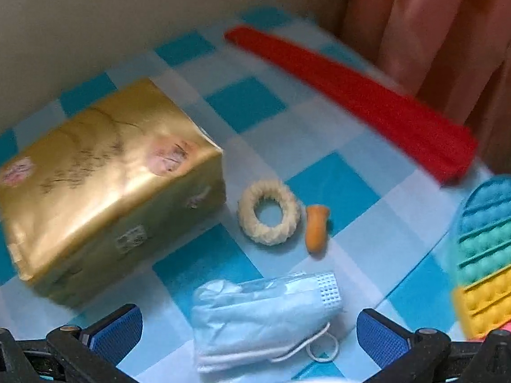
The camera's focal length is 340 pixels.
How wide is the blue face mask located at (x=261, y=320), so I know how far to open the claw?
48 mm.
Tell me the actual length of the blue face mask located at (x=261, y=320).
85 mm.
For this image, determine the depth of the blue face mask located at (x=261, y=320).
176 mm.
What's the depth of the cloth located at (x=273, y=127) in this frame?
273 mm.
